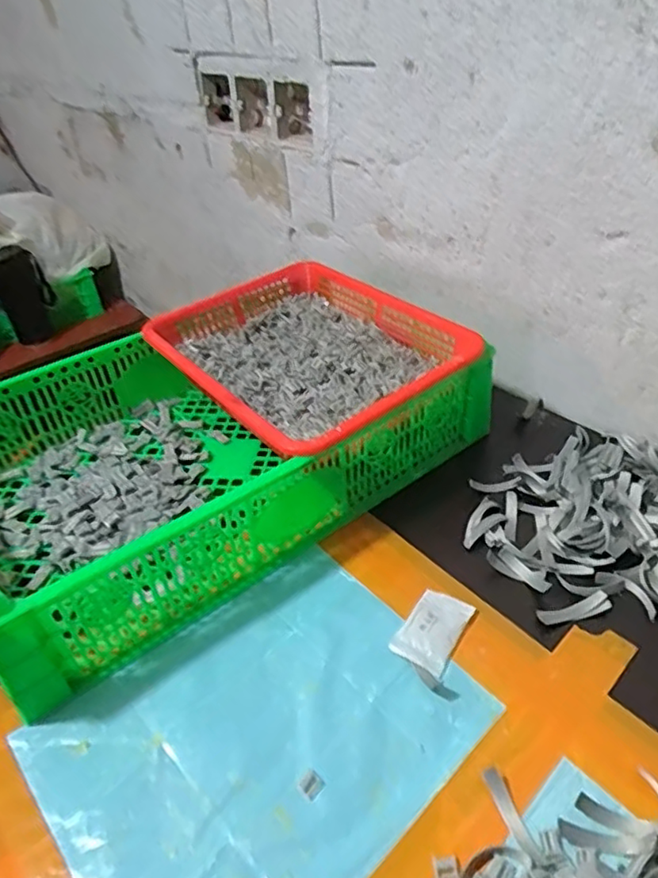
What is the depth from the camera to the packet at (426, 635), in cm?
45.4
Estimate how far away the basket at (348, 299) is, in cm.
63.4
